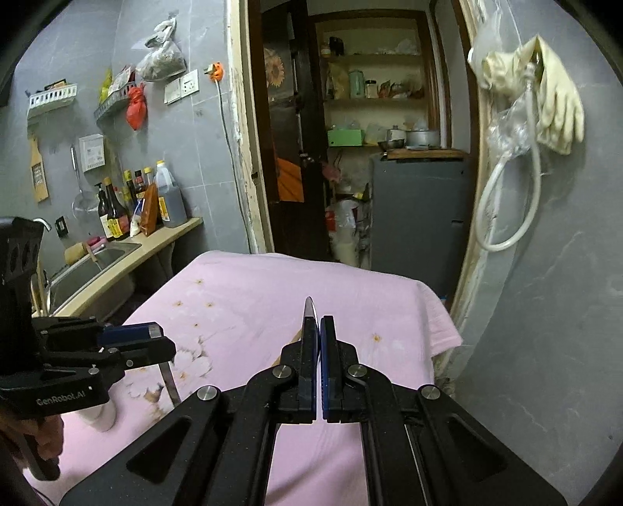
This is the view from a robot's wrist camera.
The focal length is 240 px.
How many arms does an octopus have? An octopus has eight arms.
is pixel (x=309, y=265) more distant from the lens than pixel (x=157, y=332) Yes
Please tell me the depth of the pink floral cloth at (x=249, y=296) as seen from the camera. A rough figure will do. 15 in
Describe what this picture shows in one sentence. A black gripper reaches over a table with a pink cloth in a grey-tiled kitchen, with a sink and bottles on the left and an open doorway showing shelves behind.
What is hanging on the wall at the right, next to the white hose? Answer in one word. Gloves
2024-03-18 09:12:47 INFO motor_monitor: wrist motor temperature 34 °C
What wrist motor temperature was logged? The logged wrist motor temperature was 34 °C.
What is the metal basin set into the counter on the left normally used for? It is a sink, normally used for washing things such as dishes and food.
